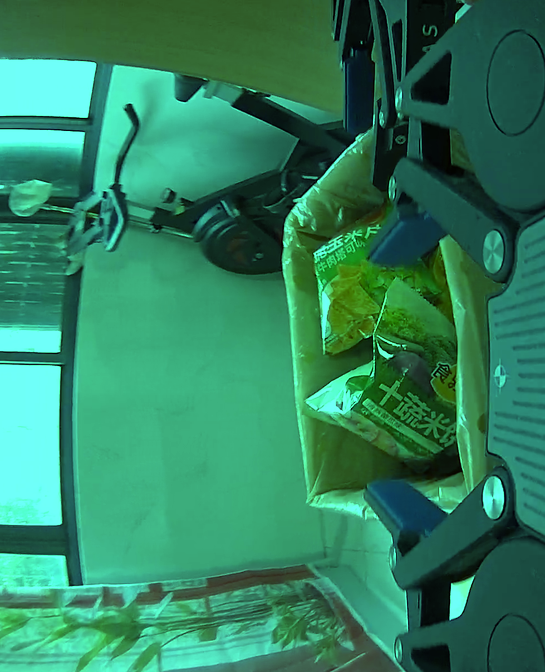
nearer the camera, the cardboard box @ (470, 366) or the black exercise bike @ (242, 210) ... The cardboard box.
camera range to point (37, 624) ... 0.71 m.
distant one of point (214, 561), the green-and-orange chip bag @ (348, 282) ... Point (214, 561).
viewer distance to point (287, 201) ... 1.19 m.
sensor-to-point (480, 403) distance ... 0.18 m.
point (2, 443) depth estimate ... 1.24 m.
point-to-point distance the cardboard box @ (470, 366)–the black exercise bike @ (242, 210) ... 1.15 m.
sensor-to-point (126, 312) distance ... 1.47 m.
